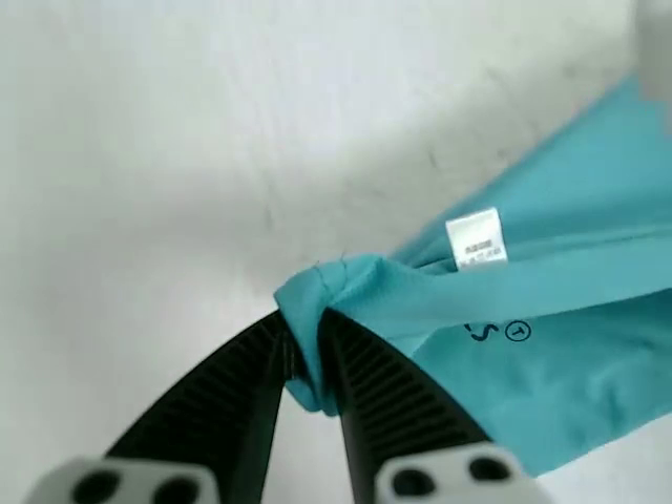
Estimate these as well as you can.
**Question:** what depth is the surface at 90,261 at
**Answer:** around 26.8 cm

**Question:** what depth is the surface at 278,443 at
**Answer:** around 26.1 cm

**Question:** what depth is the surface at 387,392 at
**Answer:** around 9.8 cm

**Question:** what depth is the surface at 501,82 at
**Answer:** around 21.9 cm

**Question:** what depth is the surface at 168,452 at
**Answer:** around 8.1 cm

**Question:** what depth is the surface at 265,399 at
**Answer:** around 9.9 cm

